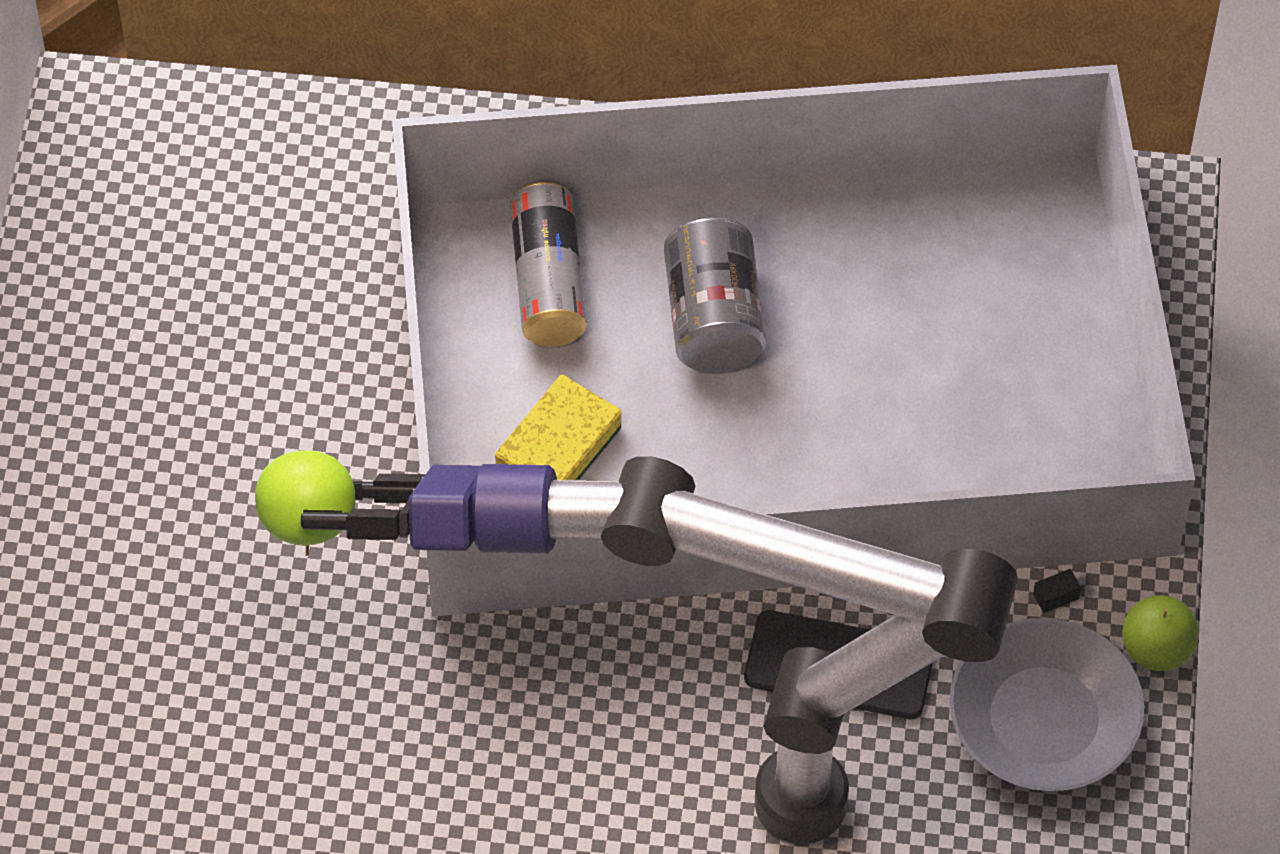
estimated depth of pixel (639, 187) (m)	3.6
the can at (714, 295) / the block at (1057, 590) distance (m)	0.4
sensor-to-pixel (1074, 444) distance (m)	3.5
